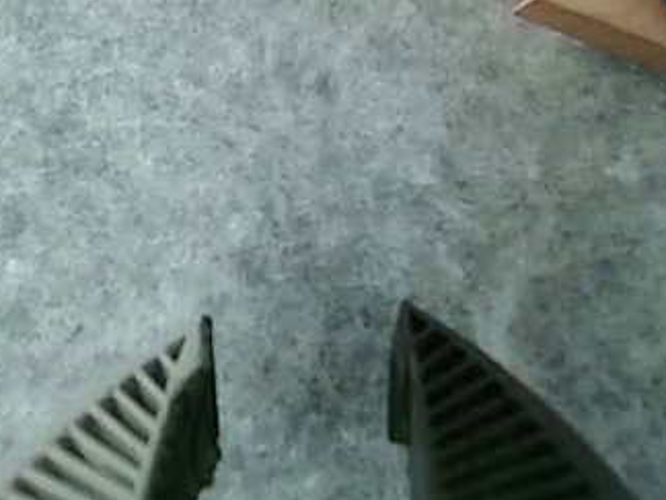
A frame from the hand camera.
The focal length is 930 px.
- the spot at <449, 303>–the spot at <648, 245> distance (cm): 3
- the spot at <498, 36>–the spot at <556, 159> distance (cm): 2
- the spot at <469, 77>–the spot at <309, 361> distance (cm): 5
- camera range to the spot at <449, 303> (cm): 15
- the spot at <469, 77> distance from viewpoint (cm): 15
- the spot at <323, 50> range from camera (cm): 15
